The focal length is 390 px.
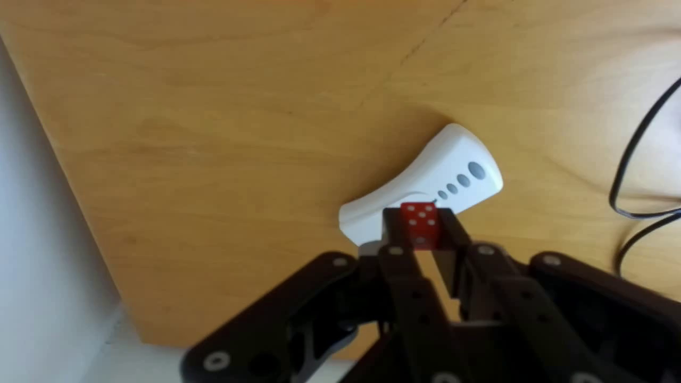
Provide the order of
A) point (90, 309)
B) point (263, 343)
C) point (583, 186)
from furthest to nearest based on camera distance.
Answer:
1. point (90, 309)
2. point (583, 186)
3. point (263, 343)

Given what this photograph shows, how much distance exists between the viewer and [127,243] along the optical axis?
38.4 cm

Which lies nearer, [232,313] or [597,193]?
[597,193]

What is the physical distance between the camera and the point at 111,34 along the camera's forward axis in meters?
0.265

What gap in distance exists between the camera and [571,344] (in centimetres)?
7.8

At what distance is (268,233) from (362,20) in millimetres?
205

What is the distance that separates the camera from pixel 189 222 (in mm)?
363

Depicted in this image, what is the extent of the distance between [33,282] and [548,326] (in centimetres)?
42.6

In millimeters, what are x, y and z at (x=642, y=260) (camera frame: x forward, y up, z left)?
(359, -62, -275)

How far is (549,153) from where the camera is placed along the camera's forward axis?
11.75 inches

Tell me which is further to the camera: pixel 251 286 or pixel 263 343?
pixel 251 286

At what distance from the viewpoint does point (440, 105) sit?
281 mm

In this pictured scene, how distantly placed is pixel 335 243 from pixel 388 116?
0.449 feet

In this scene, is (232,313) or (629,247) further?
(232,313)

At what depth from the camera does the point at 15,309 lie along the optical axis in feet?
1.109

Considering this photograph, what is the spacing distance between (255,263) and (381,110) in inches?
8.00

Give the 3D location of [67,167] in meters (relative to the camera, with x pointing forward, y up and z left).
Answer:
(0.334, 0.022, 0.235)

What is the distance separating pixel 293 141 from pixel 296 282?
20.8cm

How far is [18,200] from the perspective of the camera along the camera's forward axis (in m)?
0.328

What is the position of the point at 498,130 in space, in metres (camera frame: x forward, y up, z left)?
(0.290, 0.047, -0.116)

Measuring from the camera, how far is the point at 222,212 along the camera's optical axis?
352 millimetres

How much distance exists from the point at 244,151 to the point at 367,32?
0.132 metres

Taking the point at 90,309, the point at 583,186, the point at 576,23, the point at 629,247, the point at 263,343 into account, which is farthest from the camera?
the point at 90,309
